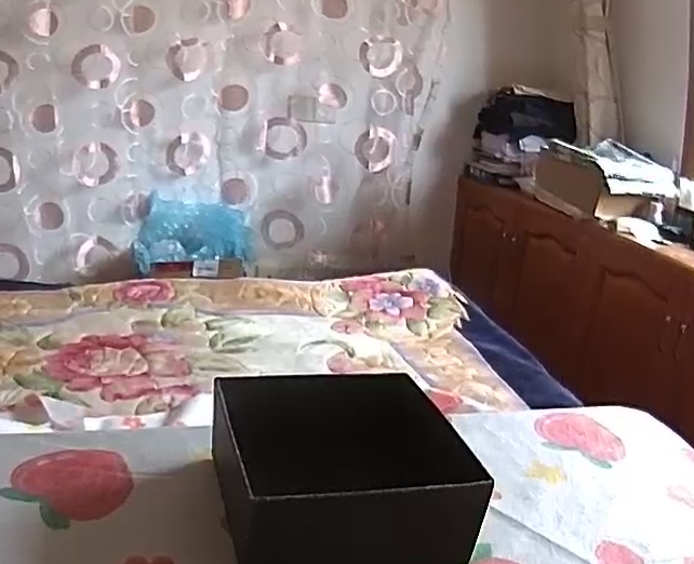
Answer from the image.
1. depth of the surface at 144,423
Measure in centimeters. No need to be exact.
95
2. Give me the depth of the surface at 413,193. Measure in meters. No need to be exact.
2.43
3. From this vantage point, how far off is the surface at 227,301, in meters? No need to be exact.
1.46
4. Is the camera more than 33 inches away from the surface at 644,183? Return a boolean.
True
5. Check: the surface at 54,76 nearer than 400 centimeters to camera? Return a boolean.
True
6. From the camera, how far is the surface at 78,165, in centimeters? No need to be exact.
200
